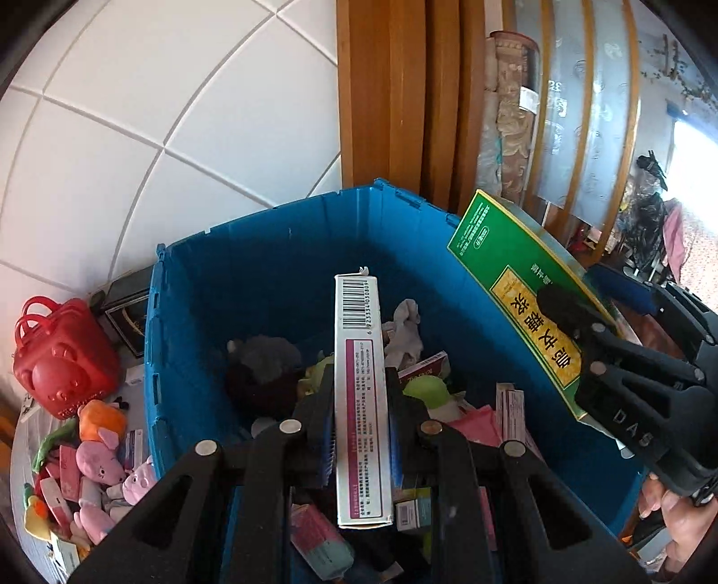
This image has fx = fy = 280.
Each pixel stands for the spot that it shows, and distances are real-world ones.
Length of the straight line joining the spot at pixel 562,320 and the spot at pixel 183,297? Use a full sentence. As the crow flies, the spot at pixel 562,320 to the spot at pixel 183,297 is 39.9 cm.
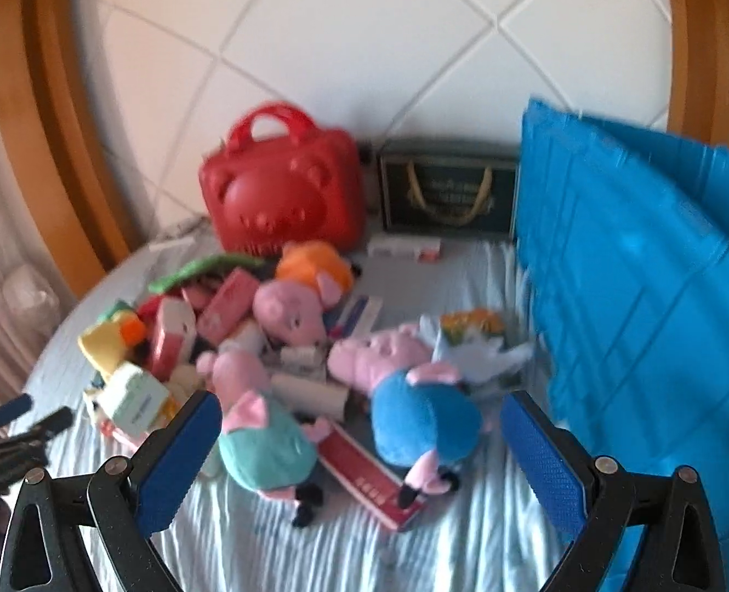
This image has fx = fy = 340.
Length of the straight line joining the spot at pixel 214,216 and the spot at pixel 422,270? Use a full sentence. As the crow flies, the spot at pixel 214,216 to the spot at pixel 422,270 is 39.6 cm.
